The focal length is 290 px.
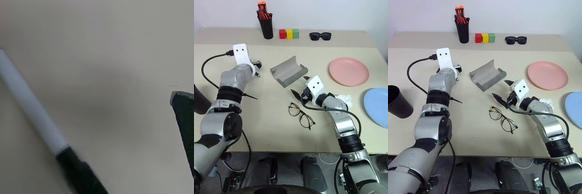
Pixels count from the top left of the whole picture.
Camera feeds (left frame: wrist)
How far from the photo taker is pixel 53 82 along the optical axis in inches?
6.03

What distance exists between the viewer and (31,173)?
0.132 meters

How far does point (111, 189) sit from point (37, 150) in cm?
3.8

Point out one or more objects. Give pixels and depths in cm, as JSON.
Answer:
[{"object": "white marker", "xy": [45, 126], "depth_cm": 14.2}]

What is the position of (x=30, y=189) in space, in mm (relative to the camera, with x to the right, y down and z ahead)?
(-29, 41, 127)

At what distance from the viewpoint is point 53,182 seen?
13.3 centimetres

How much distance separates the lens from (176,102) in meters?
0.107

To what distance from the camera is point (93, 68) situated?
0.523 feet

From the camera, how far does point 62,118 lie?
0.146 meters

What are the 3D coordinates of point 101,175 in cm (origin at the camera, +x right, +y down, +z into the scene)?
(0.1, 3.6, 13.7)

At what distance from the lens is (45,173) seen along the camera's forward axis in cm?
13.4

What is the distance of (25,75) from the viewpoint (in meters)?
0.151
